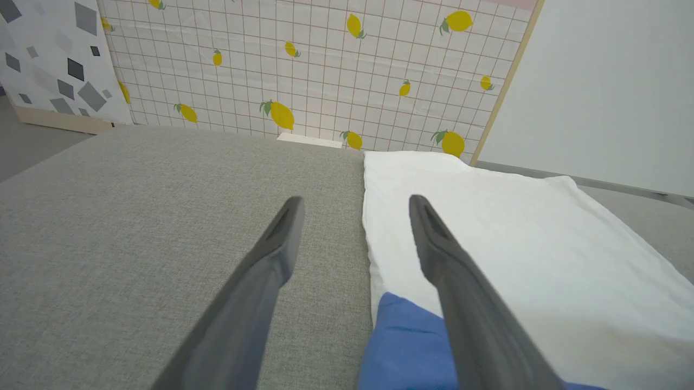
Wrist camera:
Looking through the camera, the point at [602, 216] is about 13 inches away.
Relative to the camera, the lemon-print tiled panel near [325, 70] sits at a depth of 32 inches.
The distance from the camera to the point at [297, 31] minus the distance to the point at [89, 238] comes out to 21 inches.
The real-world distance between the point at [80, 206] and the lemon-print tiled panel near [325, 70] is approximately 28 inches.
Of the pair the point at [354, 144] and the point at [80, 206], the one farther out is the point at [354, 144].
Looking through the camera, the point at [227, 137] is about 16 inches away.
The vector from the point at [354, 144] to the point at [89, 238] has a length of 31 inches.
